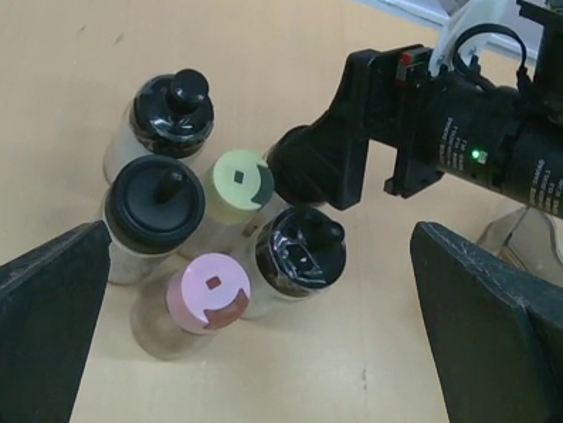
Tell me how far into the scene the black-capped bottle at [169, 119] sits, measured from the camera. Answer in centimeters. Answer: 37.3 centimeters
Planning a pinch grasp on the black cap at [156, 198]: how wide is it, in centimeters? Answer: 5.8 centimeters
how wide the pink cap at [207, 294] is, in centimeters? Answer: 5.2 centimeters
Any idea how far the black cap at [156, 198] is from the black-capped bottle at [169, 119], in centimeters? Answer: 5.7 centimeters
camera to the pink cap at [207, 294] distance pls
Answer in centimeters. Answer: 34.5 centimeters
